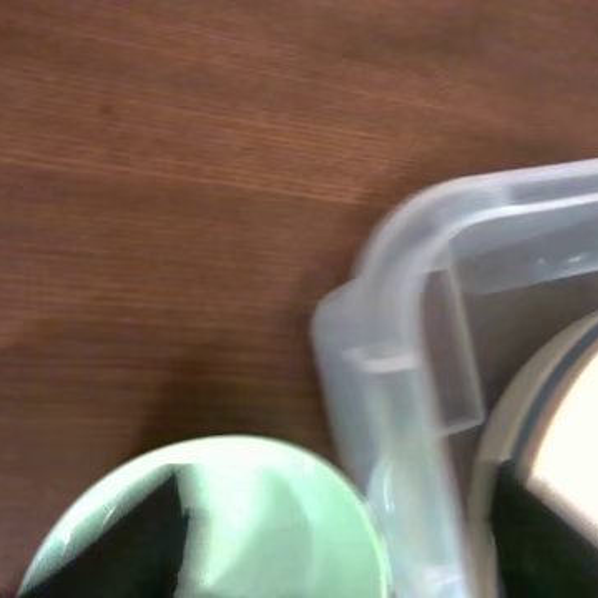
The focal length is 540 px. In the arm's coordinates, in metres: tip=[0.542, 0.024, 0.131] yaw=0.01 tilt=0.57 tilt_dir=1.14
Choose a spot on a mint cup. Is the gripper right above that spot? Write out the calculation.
Mint cup: pixel (284, 539)
Spot straight below the gripper: (255, 397)
Gap right in the image ≈ 0.013 m
Gap up in the image ≈ -0.061 m
Image right, in the arm's axes = (cos(yaw), sin(yaw)) = (cos(0.01), sin(0.01)) = (1.000, 0.010)
Image up, in the arm's axes = (-sin(yaw), cos(yaw)) = (-0.010, 1.000)
Move = gap right · image right + gap up · image up = 0.013 · (1.000, 0.010) + (-0.061) · (-0.010, 1.000) = (0.014, -0.061) m
Goal = tip + move = (0.542, 0.024) + (0.014, -0.061) = (0.556, -0.037) m
Distance to move = √(0.014² + (-0.061)²) = 0.063 m
Lined up (within 0.02 m)? 0.063 ≥ 0.02, so no
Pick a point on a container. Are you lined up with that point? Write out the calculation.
Container: pixel (514, 248)
Spot straight below the gripper: (255, 397)
Gap right in the image ≈ 0.124 m
Gap up in the image ≈ 0.069 m
Image right, in the arm's axes = (cos(yaw), sin(yaw)) = (cos(0.01), sin(0.01)) = (1.000, 0.010)
Image up, in the arm's axes = (-sin(yaw), cos(yaw)) = (-0.010, 1.000)
Move = gap right · image right + gap up · image up = 0.124 · (1.000, 0.010) + 0.069 · (-0.010, 1.000) = (0.123, 0.070) m
Goal = tip + move = (0.542, 0.024) + (0.123, 0.070) = (0.665, 0.094) m
Distance to move = √(0.123² + 0.070²) = 0.142 m
Lined up (within 0.02 m)? 0.142 ≥ 0.02, so no
